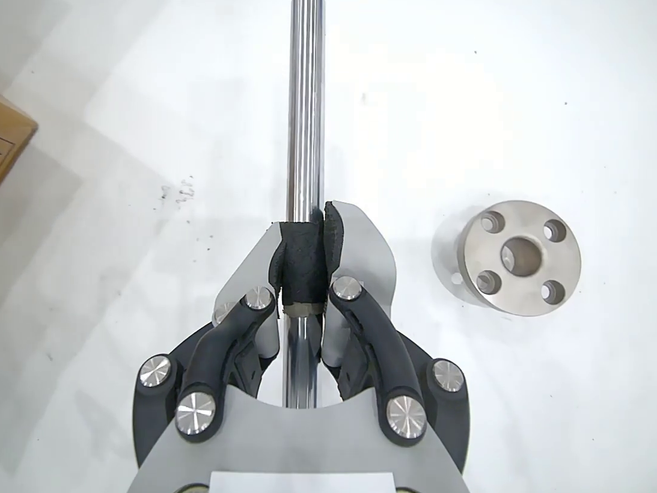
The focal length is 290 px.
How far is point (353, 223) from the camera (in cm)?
10.8
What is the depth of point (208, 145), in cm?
19.6
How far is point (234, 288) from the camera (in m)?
0.094
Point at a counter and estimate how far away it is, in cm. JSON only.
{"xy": [487, 59], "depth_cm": 18.2}
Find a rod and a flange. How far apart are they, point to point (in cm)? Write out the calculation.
Rod: pixel (309, 88), depth ≈ 12.5 cm
Flange: pixel (519, 257), depth ≈ 14.3 cm
Gap in the image plane ≈ 13.1 cm
Depth gap = 14.3 - 12.5 = 1.8 cm
Distance = √(gap in the image plane² + depth gap²) = √(13.1² + 1.8²) = 13.2 cm
